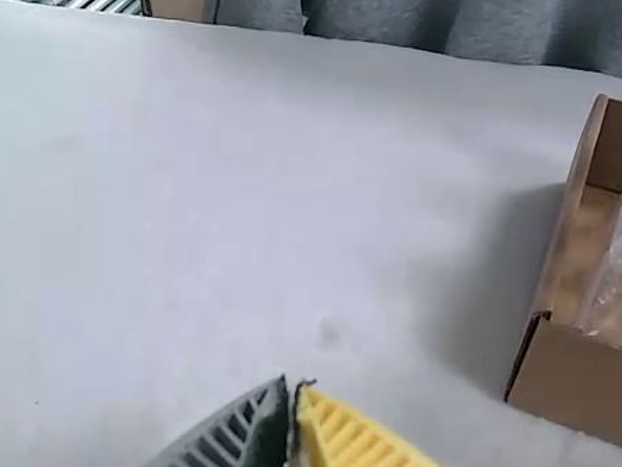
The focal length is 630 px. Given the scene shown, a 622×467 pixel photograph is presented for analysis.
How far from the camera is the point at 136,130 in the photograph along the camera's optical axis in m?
0.38

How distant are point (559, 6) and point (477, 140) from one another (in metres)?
0.11

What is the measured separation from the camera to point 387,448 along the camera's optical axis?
4.01 inches

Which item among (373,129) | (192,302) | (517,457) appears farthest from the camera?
(373,129)

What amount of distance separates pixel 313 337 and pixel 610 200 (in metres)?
0.19

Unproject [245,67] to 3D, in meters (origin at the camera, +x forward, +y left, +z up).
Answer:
(0.442, 0.045, 0.113)

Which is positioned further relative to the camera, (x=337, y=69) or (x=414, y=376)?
(x=337, y=69)

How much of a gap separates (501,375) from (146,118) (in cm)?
25.9

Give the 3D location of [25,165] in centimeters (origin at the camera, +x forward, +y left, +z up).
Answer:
(35.1, 15.4, 3.6)

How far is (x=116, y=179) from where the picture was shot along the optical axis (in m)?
0.34

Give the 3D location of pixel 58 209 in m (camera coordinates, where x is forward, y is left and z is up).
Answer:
(0.324, 0.127, 0.012)

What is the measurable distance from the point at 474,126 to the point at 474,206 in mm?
81

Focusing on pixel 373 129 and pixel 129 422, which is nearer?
pixel 129 422

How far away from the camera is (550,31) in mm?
428

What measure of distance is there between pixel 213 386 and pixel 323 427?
0.14 metres

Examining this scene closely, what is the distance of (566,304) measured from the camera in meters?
0.28

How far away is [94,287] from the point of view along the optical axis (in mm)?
283

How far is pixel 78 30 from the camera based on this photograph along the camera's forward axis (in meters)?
0.48

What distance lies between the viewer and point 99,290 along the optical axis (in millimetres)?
281

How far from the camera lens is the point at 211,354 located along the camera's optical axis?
0.837 ft

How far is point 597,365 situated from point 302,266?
0.14 m

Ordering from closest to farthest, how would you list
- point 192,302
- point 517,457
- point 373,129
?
point 517,457 < point 192,302 < point 373,129

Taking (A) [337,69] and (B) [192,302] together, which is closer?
(B) [192,302]
